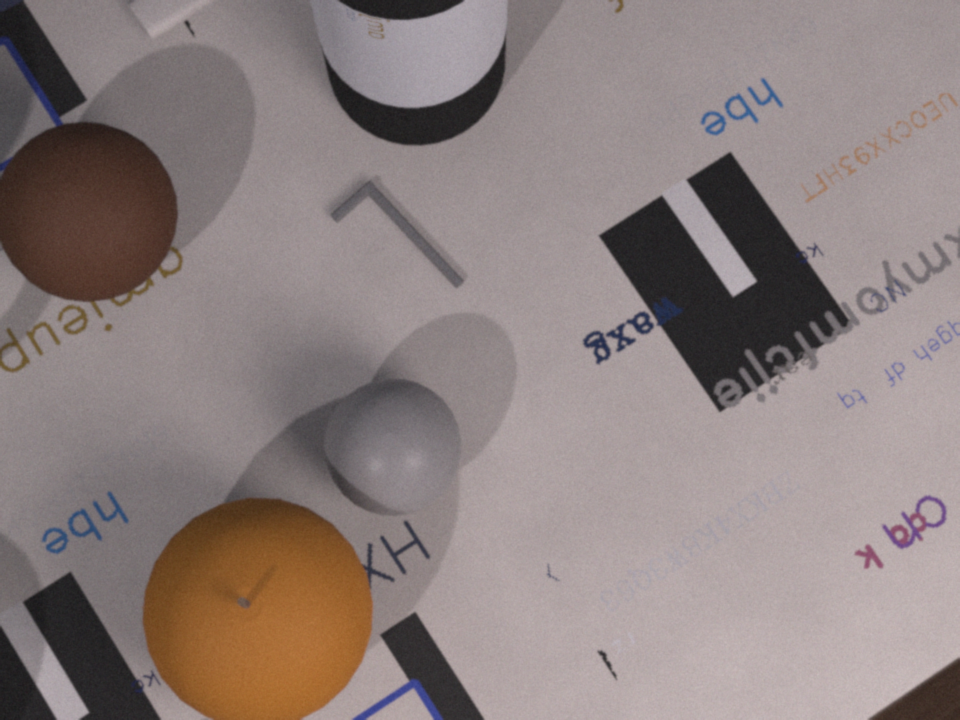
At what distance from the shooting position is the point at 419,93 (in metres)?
0.61

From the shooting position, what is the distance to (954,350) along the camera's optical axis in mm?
646

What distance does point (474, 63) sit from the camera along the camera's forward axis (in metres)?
0.60

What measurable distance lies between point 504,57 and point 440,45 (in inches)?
3.10

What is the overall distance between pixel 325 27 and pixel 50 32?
0.13 metres

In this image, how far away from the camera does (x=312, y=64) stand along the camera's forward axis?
0.67 meters

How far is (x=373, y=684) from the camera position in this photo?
626 mm

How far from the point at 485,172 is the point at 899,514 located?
0.17 metres

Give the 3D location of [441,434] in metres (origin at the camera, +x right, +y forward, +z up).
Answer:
(-0.012, 0.605, -0.023)

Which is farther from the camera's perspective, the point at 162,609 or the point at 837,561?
the point at 837,561

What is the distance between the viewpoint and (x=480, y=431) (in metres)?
0.64

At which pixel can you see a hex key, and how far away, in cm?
(401, 224), 65.2 cm

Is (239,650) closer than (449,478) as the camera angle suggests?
Yes

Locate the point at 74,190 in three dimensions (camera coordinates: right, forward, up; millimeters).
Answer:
(-122, 599, 51)

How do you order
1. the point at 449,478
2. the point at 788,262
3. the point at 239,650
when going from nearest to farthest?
the point at 239,650
the point at 449,478
the point at 788,262

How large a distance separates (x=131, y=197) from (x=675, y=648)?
220mm

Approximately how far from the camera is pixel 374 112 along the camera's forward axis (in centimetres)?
63.5

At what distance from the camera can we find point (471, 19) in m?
0.57
